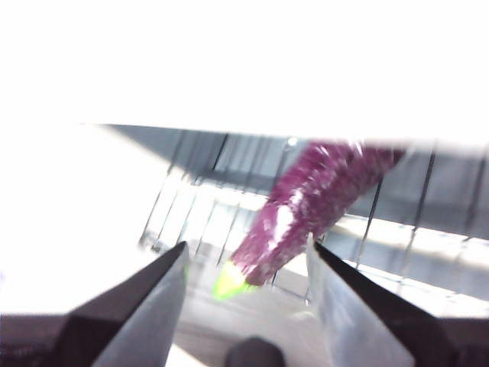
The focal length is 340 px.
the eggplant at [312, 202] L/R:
right
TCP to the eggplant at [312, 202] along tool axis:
0.045 m
